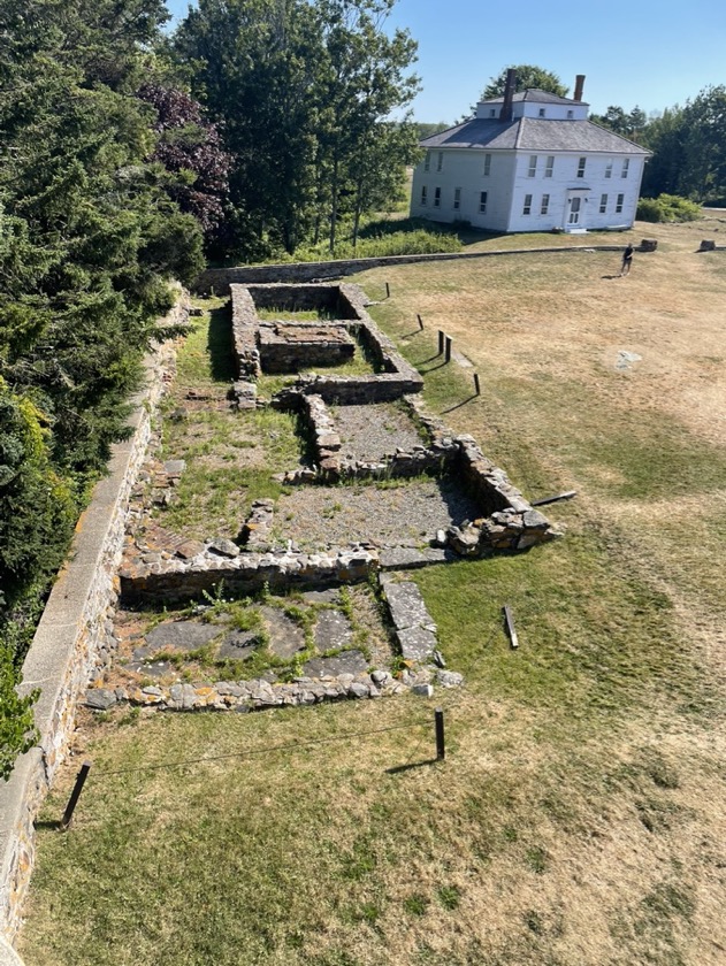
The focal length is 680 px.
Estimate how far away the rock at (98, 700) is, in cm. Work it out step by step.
Edge pixels: (85, 699), (117, 699)
True span ≈ 36.5 cm
Span in the image = 117 - 85 = 32 px
Distance from the camera = focal length × true span / span in the image = 680 × 36.5 / 32 = 775.6 cm
